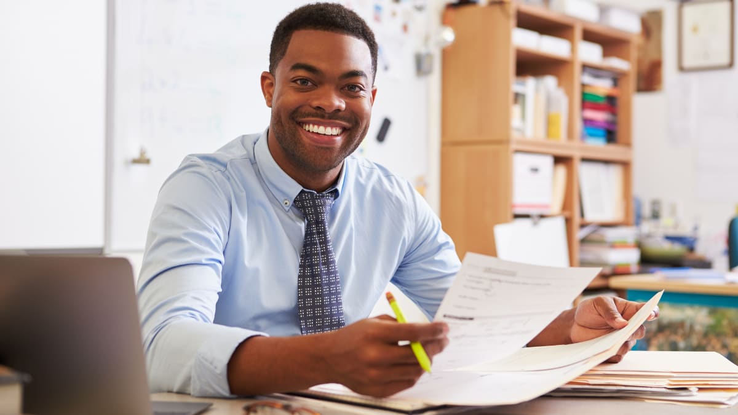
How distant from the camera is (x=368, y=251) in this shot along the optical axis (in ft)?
4.94

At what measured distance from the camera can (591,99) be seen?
412 cm

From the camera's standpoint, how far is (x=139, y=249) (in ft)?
8.11

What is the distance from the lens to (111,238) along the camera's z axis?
2.38m

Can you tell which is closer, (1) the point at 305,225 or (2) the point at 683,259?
(1) the point at 305,225

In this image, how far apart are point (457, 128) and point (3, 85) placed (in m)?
2.11

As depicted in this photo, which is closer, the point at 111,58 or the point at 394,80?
the point at 111,58

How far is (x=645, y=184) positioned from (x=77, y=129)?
3.54 m

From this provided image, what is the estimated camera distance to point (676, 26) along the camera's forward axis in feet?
15.0

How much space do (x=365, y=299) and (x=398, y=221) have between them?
0.63 ft

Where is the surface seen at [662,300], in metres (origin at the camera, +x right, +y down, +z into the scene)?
(1.11, 0.35, 2.87)

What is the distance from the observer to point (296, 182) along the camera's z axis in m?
1.43

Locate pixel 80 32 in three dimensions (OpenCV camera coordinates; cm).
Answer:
(-86, -52, 226)

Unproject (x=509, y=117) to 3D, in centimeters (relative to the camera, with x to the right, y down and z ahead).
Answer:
(64, -41, 347)

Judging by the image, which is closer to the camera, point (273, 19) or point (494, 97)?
point (273, 19)

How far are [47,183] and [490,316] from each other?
5.63ft

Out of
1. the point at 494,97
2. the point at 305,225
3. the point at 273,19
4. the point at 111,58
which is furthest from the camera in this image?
the point at 494,97

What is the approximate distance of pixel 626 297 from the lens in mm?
3133

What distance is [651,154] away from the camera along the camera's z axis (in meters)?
4.67

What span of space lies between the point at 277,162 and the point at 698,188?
366cm

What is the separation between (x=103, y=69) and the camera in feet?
7.67

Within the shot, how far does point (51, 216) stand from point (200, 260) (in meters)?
1.25

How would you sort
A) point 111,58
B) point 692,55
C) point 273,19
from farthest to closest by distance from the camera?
point 692,55
point 273,19
point 111,58
